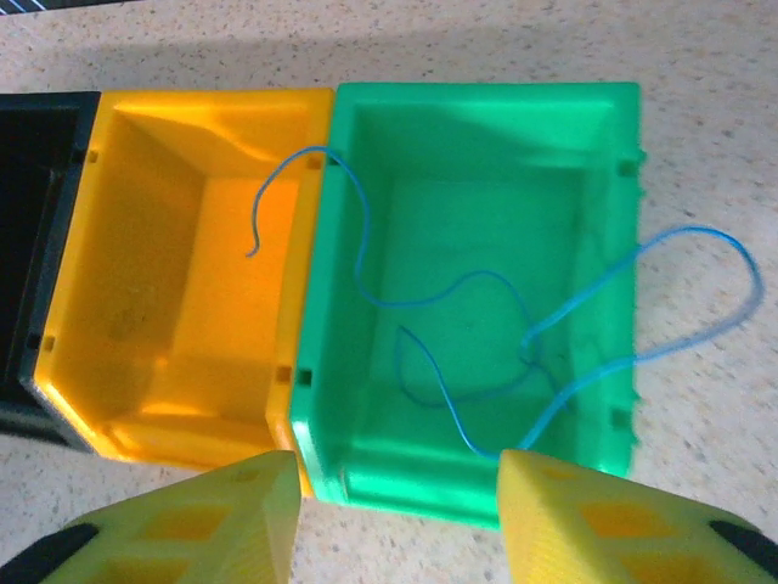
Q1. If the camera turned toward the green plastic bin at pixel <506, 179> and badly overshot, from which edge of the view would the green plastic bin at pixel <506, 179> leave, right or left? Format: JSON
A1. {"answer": "left"}

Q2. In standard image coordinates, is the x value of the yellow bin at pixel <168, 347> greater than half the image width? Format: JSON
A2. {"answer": "no"}

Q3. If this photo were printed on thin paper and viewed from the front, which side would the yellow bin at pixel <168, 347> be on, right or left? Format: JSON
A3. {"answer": "left"}

